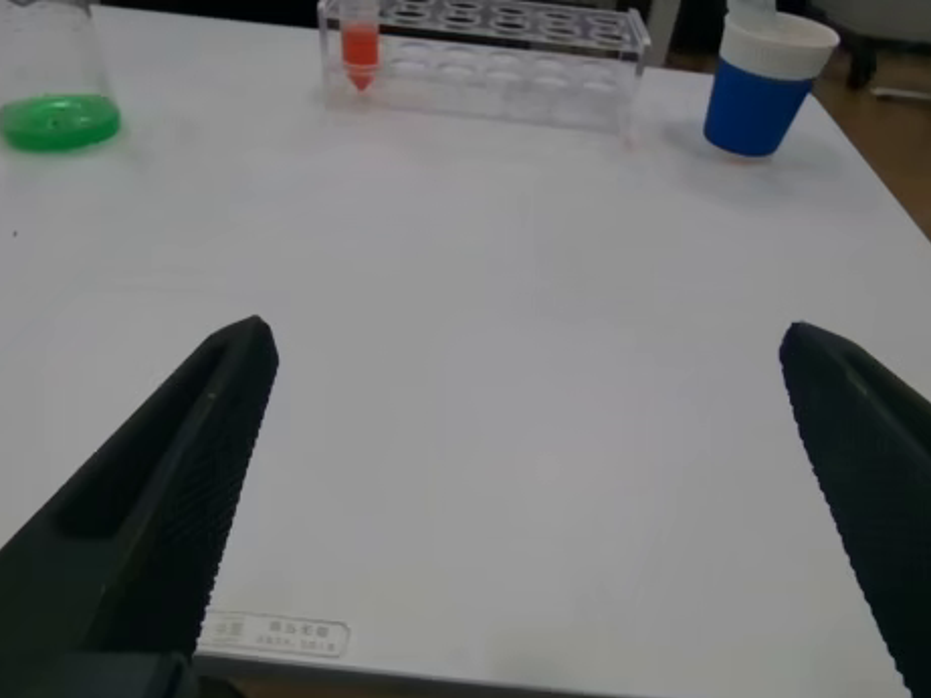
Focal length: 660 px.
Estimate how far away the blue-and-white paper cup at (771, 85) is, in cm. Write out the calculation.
True size ≈ 6.2 cm
Endpoints: (716, 74), (806, 92)
Size in pixels = √((806 - 716)² + (92 - 74)²) = 92 px
Depth = focal length × true size / size in pixels = 660 × 6.2 / 92 = 44.5 cm
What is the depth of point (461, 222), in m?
0.41
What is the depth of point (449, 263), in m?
0.37
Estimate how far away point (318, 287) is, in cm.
34.7
